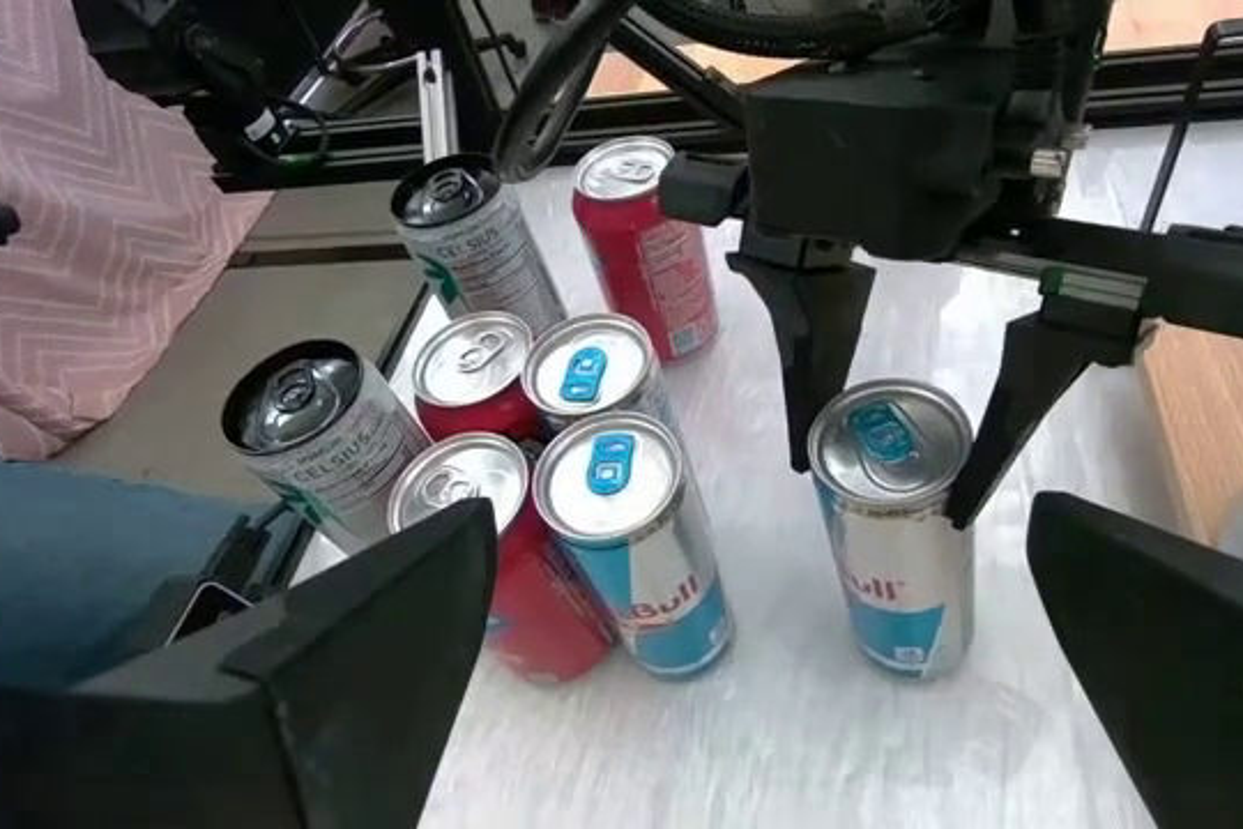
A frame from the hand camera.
Operator: narrower than 6 cm, the slim silver-and-blue can at pixel (x=894, y=530)?
1. No
2. Yes
Robot: 2
Operator: Seen from the camera, which is farther off, the pink patterned cloth at pixel (x=81, y=208) or the slim silver-and-blue can at pixel (x=894, y=530)?
1. the slim silver-and-blue can
2. the pink patterned cloth
Robot: 2
Operator: What's the as-the-crow-flies distance from the pink patterned cloth at pixel (x=81, y=208) to the slim silver-and-blue can at pixel (x=894, y=530)?
1. 610.3 cm
2. 223.3 cm
3. 369.2 cm
Robot: 2
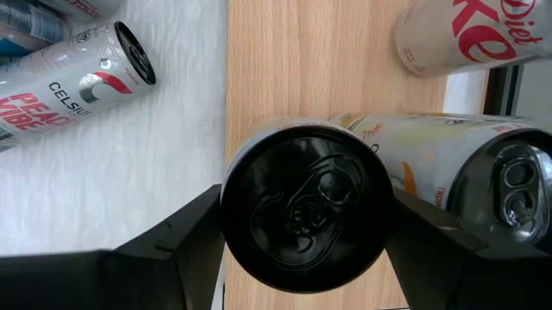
Operator: narrower than 3 cm, the black-topped can at pixel (x=306, y=207)?
1. No
2. Yes
Robot: 1
